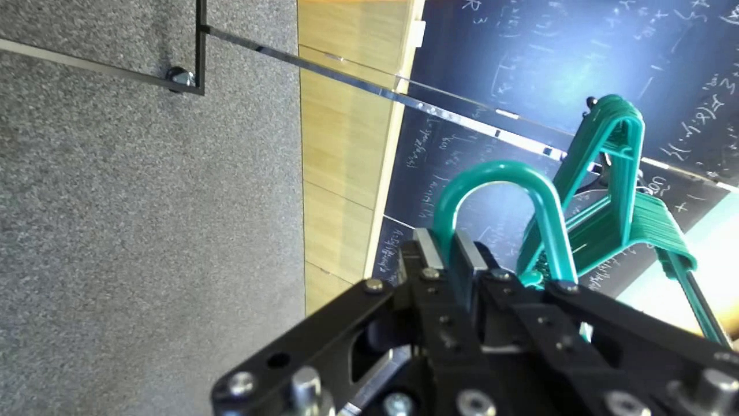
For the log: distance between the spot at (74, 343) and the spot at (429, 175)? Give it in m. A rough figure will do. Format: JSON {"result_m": 2.0}
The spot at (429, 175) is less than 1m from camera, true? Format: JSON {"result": false}
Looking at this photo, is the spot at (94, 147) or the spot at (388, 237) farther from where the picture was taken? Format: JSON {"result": "spot at (388, 237)"}
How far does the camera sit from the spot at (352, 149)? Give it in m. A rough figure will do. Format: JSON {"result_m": 2.6}
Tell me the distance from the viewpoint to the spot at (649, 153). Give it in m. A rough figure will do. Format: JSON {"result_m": 1.8}
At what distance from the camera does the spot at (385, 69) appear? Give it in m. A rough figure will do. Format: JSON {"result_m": 2.1}
